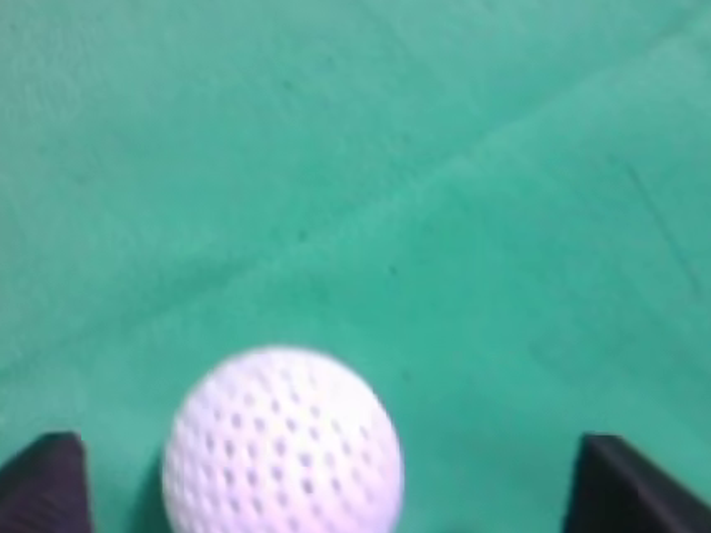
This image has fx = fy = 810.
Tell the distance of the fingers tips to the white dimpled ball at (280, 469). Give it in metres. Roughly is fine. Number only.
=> 0.01
